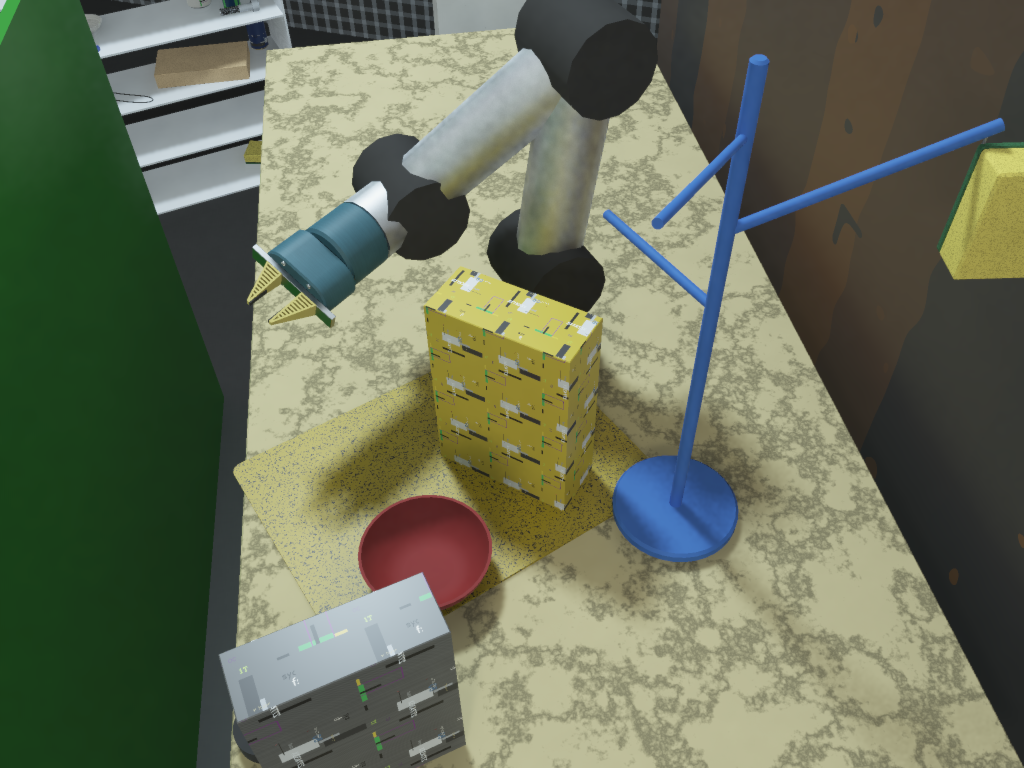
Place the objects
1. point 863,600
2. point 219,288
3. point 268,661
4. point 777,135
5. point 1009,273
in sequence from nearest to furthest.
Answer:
point 268,661 < point 1009,273 < point 863,600 < point 777,135 < point 219,288

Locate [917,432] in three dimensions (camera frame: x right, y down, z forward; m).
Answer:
(0.441, 0.053, 1.014)

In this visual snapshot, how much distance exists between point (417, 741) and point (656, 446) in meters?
0.428

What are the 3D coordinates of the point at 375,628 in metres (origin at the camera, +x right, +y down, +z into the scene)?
(-0.098, 0.176, 0.672)

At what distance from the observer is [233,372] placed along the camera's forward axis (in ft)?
7.781

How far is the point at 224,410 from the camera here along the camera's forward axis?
2284 mm

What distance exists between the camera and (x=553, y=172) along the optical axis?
917mm

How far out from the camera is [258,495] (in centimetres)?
100.4

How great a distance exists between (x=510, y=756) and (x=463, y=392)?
341mm

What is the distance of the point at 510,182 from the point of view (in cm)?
139.0

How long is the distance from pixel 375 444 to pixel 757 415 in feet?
1.435

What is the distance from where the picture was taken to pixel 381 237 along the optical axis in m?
0.938

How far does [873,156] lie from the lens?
1.034 meters

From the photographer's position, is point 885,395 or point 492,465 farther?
point 885,395

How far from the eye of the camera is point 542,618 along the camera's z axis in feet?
2.959

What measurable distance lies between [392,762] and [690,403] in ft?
1.323

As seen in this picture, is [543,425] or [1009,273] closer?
[1009,273]
